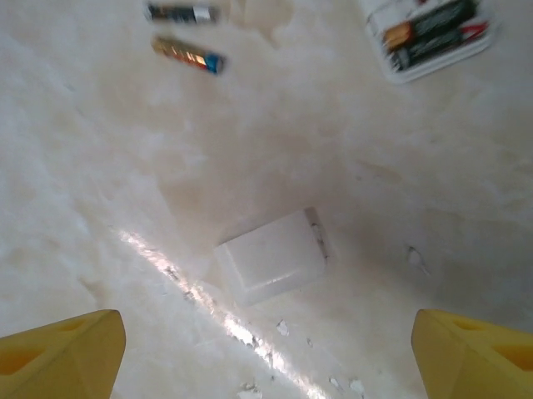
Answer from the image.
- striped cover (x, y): Not visible.
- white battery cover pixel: column 271, row 256
